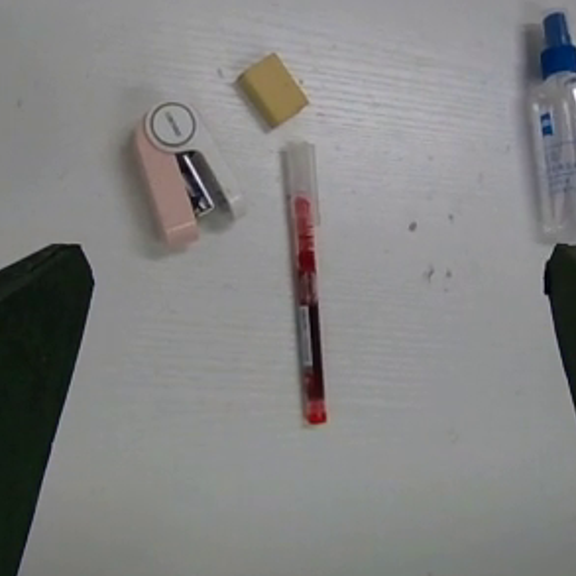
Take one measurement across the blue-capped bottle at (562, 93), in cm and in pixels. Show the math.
True span ≈ 12.6 cm
Opposite edges: (555, 12), (575, 226)
Span in pixels = √((575 − 555)² + (226 − 12)²) = 215 px
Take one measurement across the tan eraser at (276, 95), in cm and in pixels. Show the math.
True span ≈ 3.3 cm
Opposite edges: (254, 64), (292, 117)
Span in pixels = √((292 − 254)² + (117 − 64)²) = 65 px
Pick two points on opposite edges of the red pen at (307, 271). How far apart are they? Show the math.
True span ≈ 14.0 cm
Opposite edges: (298, 142), (319, 422)
Span in pixels = √((319 − 298)² + (422 − 142)²) = 281 px
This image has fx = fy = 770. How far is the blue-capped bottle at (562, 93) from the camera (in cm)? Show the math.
Depth = focal length × true span ÷ span in pixels = 770 × 12.6 ÷ 215 = 45.1 cm
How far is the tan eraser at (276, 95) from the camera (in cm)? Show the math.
Depth = focal length × true span ÷ span in pixels = 770 × 3.3 ÷ 65 = 39.1 cm
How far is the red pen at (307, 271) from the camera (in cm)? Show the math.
Depth = focal length × true span ÷ span in pixels = 770 × 14.0 ÷ 281 = 38.4 cm
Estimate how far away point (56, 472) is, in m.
0.335
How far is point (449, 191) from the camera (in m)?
0.429
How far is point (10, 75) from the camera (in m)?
0.358
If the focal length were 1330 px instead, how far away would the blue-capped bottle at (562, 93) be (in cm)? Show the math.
Depth = focal length × true span ÷ span in pixels = 1330 × 12.6 ÷ 215 = 77.9 cm
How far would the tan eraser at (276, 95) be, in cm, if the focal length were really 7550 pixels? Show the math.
Depth = focal length × true span ÷ span in pixels = 7550 × 3.3 ÷ 65 = 383.3 cm
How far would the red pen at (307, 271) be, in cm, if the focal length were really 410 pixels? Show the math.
Depth = focal length × true span ÷ span in pixels = 410 × 14.0 ÷ 281 = 20.4 cm
